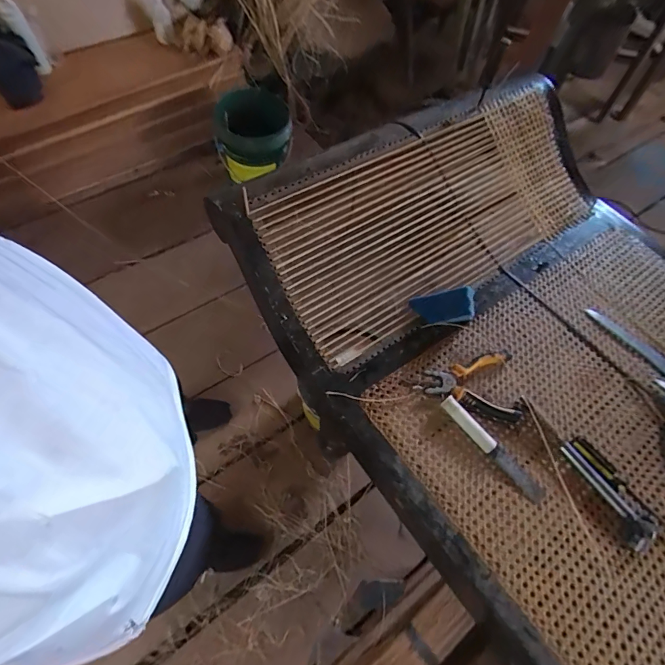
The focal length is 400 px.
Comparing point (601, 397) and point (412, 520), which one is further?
point (601, 397)

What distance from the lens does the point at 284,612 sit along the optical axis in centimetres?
107.2

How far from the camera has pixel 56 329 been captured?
0.897 ft

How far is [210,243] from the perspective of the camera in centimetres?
158.7

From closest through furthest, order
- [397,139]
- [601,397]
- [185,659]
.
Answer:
[601,397] < [397,139] < [185,659]

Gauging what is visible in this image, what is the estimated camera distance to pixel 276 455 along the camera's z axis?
50.31 inches

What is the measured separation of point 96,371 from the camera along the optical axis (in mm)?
303

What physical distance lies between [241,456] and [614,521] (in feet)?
3.263

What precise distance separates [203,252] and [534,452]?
4.466 ft

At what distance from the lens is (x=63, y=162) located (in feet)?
5.769

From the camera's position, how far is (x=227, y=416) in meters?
1.342

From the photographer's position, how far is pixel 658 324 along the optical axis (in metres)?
0.729

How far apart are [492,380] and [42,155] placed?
2.046m

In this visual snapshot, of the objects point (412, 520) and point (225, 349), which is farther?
point (225, 349)

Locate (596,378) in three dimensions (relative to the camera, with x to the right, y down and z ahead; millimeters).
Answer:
(438, 76, 669)

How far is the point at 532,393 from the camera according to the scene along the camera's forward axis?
65.1 cm

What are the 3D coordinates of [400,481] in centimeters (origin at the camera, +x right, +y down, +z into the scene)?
(9.6, 21.1, 57.2)

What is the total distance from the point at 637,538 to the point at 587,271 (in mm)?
474

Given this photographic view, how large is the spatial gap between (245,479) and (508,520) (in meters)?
0.881

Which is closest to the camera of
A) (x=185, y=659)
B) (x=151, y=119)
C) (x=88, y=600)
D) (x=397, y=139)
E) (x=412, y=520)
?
(x=88, y=600)

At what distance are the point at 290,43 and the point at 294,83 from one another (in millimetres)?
161

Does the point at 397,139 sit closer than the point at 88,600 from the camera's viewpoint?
No

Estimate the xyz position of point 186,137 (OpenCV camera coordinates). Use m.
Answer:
(-0.643, -0.859, 1.777)
